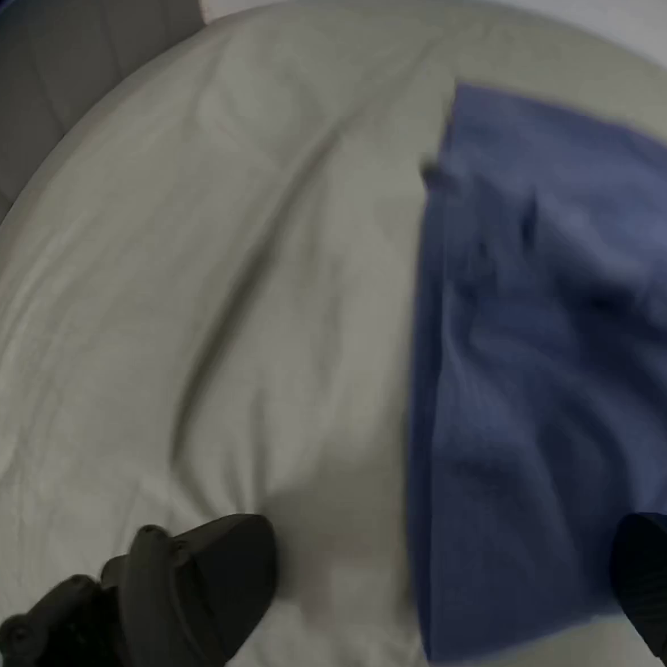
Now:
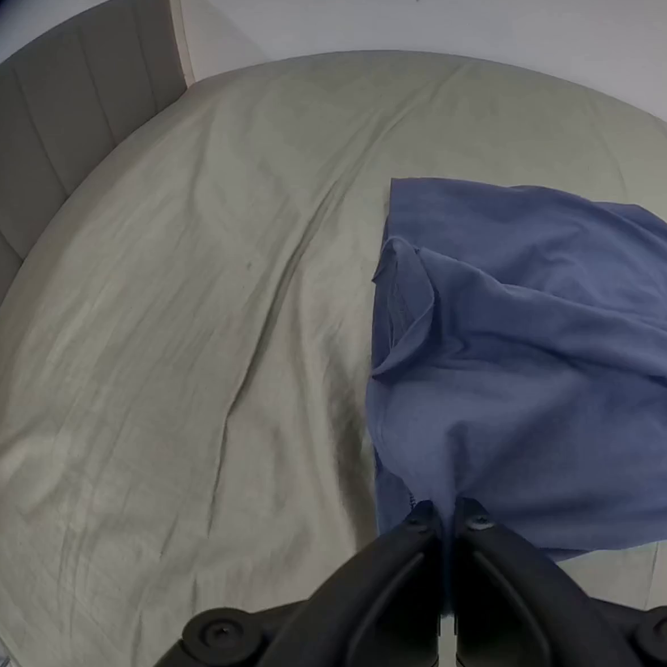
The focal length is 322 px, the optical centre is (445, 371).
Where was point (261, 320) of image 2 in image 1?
[263, 238]
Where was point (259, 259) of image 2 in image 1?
[269, 163]
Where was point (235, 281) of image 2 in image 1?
[233, 190]
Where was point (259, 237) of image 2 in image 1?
[272, 140]
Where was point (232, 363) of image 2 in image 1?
[214, 298]
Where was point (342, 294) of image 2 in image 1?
[388, 207]
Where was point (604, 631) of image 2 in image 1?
on the gripper
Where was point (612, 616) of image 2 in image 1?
on the gripper
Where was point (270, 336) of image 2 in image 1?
[275, 259]
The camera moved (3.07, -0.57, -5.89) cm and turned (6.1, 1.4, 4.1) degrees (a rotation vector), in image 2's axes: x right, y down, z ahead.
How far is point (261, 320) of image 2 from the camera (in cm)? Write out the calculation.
In image 1: (263, 238)
Lens distortion: too large to triangulate
Estimated depth ≈ 16.8 cm
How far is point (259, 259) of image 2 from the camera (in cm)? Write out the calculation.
In image 1: (269, 163)
Lens distortion: too large to triangulate
Estimated depth ≈ 18.7 cm
